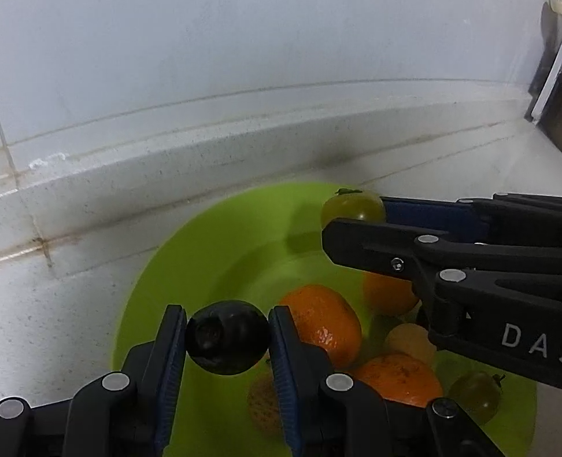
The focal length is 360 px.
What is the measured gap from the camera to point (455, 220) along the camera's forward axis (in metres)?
0.136

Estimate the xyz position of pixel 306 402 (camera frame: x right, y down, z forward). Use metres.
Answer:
(0.007, 0.039, 0.074)

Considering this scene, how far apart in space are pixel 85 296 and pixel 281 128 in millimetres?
155

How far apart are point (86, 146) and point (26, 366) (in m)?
0.119

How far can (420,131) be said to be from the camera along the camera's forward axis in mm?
325

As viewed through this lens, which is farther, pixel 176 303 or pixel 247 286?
pixel 247 286

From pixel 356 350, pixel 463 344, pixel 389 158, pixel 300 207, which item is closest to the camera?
pixel 463 344

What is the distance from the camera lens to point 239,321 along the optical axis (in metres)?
0.105

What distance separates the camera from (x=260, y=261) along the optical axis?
0.186 meters

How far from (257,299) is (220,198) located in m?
0.084

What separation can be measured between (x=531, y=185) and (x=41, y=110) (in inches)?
18.10

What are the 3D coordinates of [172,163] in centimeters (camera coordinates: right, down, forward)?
(-6.1, -3.7, 19.3)

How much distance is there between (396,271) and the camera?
11.3 cm

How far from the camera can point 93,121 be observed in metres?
0.161

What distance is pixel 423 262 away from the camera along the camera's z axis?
9.8 cm

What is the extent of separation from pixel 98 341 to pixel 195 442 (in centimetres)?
7.0

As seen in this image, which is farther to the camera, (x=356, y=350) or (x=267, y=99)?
(x=267, y=99)

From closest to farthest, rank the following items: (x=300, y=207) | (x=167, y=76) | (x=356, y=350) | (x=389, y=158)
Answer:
(x=356, y=350) < (x=167, y=76) < (x=300, y=207) < (x=389, y=158)

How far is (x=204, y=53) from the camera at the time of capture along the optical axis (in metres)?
0.171

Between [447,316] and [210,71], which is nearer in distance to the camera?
[447,316]

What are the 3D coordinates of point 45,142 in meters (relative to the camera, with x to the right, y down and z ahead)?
(-0.120, -0.045, 0.150)

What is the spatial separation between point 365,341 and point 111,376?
130mm

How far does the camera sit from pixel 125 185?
0.185 meters
